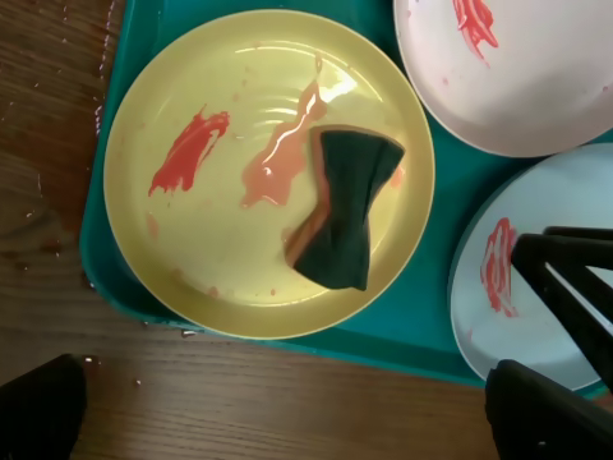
[INFO] pixel [335, 124] z distance from camera (centimetres): 24.6
[INFO] the dark green sponge located at [344, 211] camera range (centimetres): 24.1
[INFO] range the dark green sponge located at [344, 211] to pixel [434, 289] (centimetres): 10.5
[INFO] depth of pixel [415, 341] (centimetres): 30.9
[INFO] distance camera to pixel [18, 216] (centimetres): 22.9
[INFO] distance pixel [404, 419] to pixel [141, 170] (centimetres): 26.9
[INFO] pixel [141, 170] observed depth (centimetres): 22.9
[INFO] pixel [174, 233] to pixel [415, 341] straight line (centimetres): 19.0
